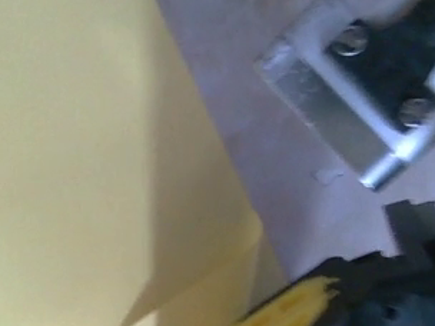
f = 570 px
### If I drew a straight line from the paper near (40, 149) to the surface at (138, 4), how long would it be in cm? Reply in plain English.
My estimate is 5.9cm.

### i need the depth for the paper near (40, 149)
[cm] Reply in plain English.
It's about 15.8cm away.

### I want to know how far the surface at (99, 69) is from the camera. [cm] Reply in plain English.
17.4cm, roughly.

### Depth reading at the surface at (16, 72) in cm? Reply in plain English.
It's about 15.9cm away.

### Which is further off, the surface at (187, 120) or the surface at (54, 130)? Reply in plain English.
the surface at (187, 120)

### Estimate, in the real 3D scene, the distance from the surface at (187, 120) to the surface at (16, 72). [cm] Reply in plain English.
Looks like 5.7cm.

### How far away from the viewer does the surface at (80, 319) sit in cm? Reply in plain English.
It's roughly 15.5cm from the lens.

